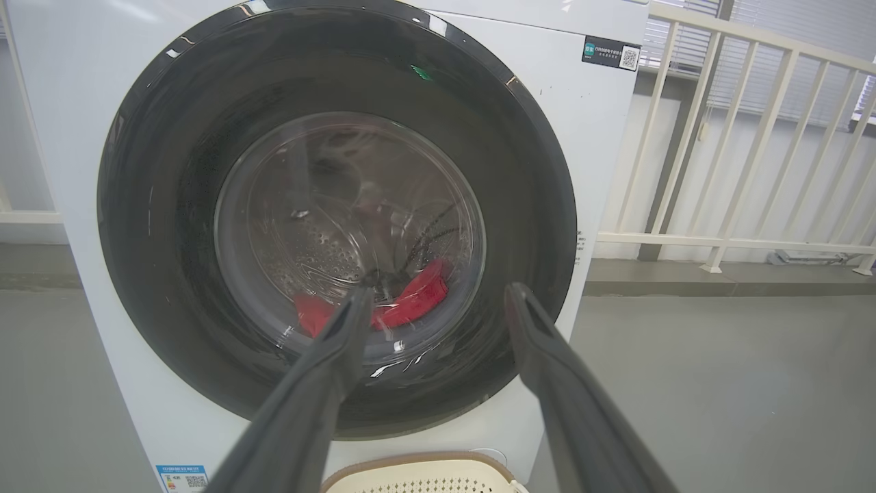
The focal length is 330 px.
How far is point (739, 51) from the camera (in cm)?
109.3
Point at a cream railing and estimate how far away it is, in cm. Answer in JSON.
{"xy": [761, 136], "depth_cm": 118.8}
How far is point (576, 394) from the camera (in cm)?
6.6
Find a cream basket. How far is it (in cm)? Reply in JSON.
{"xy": [417, 472], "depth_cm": 48.0}
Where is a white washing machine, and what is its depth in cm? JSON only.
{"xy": [602, 136], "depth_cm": 36.4}
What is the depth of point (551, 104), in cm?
34.4
